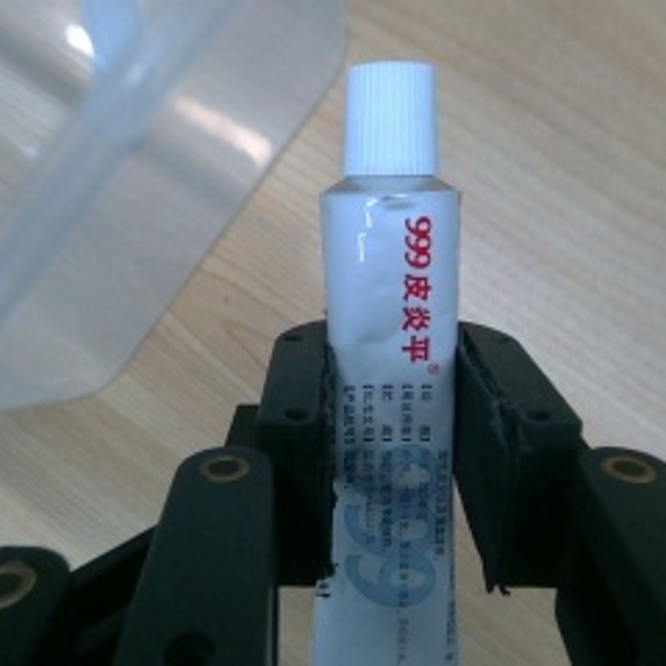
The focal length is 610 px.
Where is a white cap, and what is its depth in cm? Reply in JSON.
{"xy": [387, 117], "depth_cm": 9.2}
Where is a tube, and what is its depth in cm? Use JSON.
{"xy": [384, 334], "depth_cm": 9.3}
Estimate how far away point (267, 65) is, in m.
0.212
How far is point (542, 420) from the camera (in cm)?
7.8
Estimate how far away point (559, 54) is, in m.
0.206
